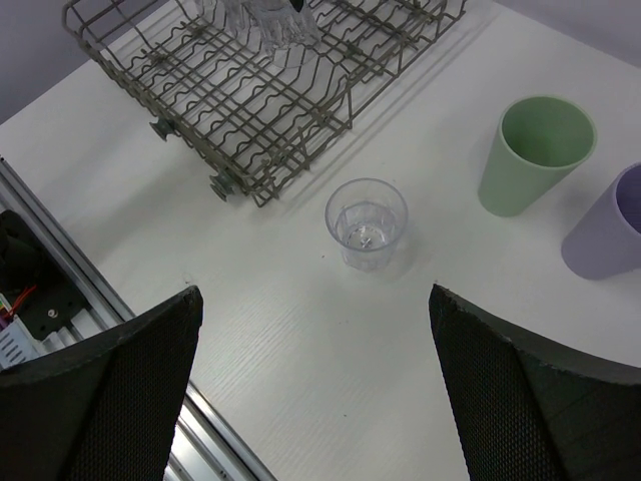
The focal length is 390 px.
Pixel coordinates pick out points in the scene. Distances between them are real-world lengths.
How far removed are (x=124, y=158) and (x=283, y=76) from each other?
264 mm

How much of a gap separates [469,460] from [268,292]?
369mm

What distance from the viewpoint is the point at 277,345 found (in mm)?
441

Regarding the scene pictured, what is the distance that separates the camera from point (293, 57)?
23.70 inches

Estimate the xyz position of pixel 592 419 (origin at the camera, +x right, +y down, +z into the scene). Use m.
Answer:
(0.043, 0.028, 0.060)

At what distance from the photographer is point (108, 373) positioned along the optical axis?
0.273ft

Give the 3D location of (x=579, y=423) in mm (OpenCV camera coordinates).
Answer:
(43, 30, 64)

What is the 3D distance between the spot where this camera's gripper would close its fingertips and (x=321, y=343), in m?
0.303

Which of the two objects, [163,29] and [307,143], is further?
[163,29]

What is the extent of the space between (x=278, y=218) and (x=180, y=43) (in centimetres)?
36.6

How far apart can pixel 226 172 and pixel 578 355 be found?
1.308ft

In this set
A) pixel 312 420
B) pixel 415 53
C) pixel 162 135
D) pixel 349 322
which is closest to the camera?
pixel 312 420

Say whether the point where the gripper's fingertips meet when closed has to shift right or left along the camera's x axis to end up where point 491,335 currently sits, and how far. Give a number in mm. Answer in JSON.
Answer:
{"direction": "right", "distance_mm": 44}

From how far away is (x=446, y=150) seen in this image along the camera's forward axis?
0.515 meters

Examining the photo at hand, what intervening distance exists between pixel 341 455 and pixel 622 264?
0.332 m

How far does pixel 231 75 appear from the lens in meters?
0.599

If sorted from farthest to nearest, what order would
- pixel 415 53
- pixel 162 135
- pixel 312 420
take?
pixel 415 53
pixel 162 135
pixel 312 420

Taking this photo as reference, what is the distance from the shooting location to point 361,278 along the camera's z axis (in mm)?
460

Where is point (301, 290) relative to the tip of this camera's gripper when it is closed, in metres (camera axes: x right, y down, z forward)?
(-0.018, 0.037, 0.314)

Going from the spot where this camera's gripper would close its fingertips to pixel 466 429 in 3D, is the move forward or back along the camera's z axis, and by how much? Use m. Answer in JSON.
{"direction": "back", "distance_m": 0.037}

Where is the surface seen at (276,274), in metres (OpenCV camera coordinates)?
(-0.050, 0.039, 0.473)

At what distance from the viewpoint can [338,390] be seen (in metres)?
0.417

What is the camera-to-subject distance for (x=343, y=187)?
1.405ft

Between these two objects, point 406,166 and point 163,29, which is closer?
point 406,166

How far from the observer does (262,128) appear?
1.808 ft

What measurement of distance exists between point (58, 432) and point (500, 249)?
468mm

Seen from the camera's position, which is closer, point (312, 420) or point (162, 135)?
point (312, 420)
